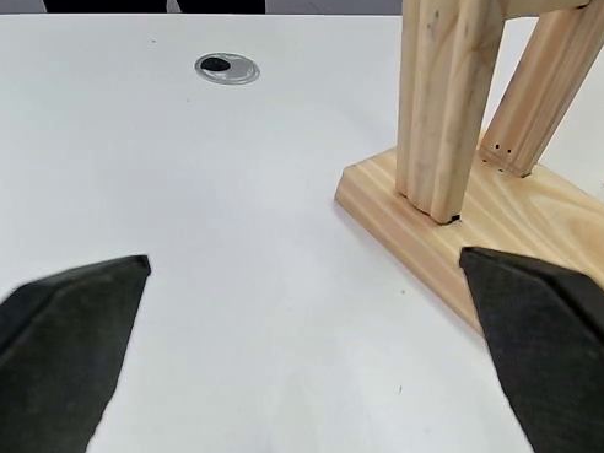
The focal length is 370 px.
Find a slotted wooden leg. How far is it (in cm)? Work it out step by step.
Location: (569, 37)
Endpoints: (536, 28), (594, 58)
Size in pixels = sqrt((594 - 536)**2 + (58 - 28)**2) = 65 px
Real size ~ 4.0 cm
Distance = focal length * real size / size in pixels = 370 * 4.0 / 65 = 22.8 cm
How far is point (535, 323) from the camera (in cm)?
7.0
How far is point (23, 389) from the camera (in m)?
0.056
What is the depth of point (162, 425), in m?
0.164
